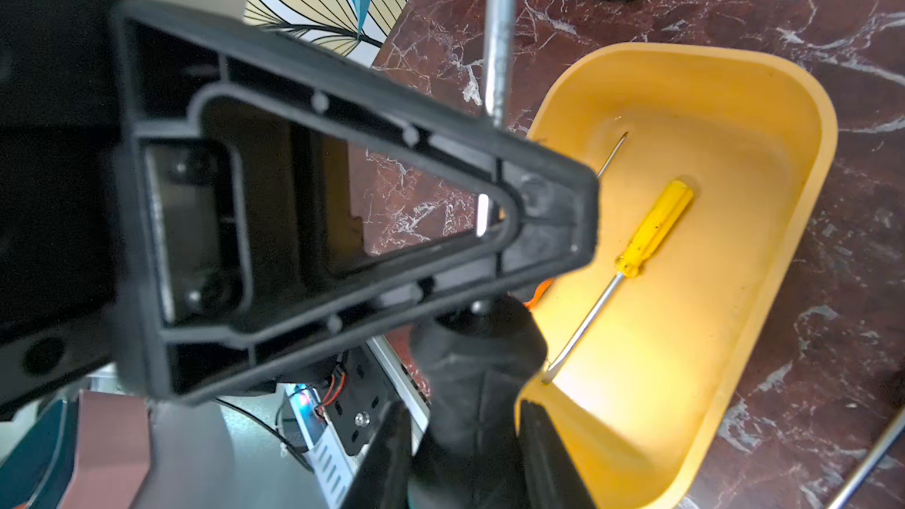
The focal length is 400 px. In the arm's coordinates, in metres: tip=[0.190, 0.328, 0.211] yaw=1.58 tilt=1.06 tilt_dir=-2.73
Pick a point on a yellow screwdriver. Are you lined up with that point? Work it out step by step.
Yellow screwdriver: at (654, 224)
Going straight down, the gripper lands at: (661, 420)
Gap right in the picture ~ 0.022 m
Gap up in the picture ~ 0.106 m
Picture right, in the arm's axes = (cos(yaw), sin(yaw)) = (cos(1.58), sin(1.58)) = (-0.009, 1.000)
Picture up, in the arm's axes = (-sin(yaw), cos(yaw)) = (-1.000, -0.009)
Move = gap right * picture right + gap up * picture up = 0.022 * (-0.009, 1.000) + 0.106 * (-1.000, -0.009) = (-0.106, 0.021) m
Goal = tip + move = (0.190, 0.328) + (-0.106, 0.021) = (0.084, 0.349) m
Length of the move = sqrt((-0.106)**2 + 0.021**2) = 0.108 m
Lined up (within 0.02 m)? 0.108 >= 0.02, so no
